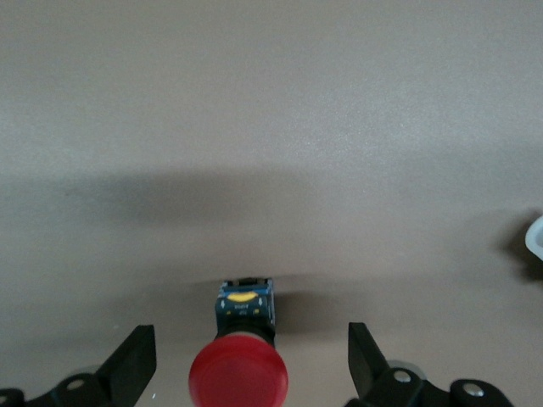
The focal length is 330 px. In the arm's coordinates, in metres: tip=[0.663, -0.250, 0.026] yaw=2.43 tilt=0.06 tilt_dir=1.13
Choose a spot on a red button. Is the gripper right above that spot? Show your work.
Red button: pixel (238, 370)
Spot straight below the gripper: (253, 331)
Error right in the picture ≈ -0.004 m
Error up in the picture ≈ 0.003 m
Picture right, in the arm's axes = (cos(yaw), sin(yaw)) = (cos(2.43), sin(2.43)) = (-0.757, 0.653)
Picture up, in the arm's axes = (-sin(yaw), cos(yaw)) = (-0.653, -0.757)
Move = error right × picture right + error up × picture up = -0.004 × (-0.757, 0.653) + 0.003 × (-0.653, -0.757) = (0.001, -0.005) m
Target = tip + move = (0.663, -0.250) + (0.001, -0.005) = (0.664, -0.255) m
Distance to move = √(0.001² + (-0.005)²) = 0.005 m
Lined up (within 0.02 m)? 0.005 < 0.02, so yes
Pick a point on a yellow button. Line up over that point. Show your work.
Yellow button: pixel (238, 297)
Spot straight below the gripper: (253, 331)
Error right in the picture ≈ -0.007 m
Error up in the picture ≈ 0.015 m
Picture right, in the arm's axes = (cos(yaw), sin(yaw)) = (cos(2.43), sin(2.43)) = (-0.757, 0.653)
Picture up, in the arm's axes = (-sin(yaw), cos(yaw)) = (-0.653, -0.757)
Move = error right × picture right + error up × picture up = -0.007 × (-0.757, 0.653) + 0.015 × (-0.653, -0.757) = (-0.004, -0.016) m
Target = tip + move = (0.663, -0.250) + (-0.004, -0.016) = (0.659, -0.266) m
Distance to move = √((-0.004)² + (-0.016)²) = 0.016 m
Already lined up (within 0.02 m)? 0.016 < 0.02, so yes
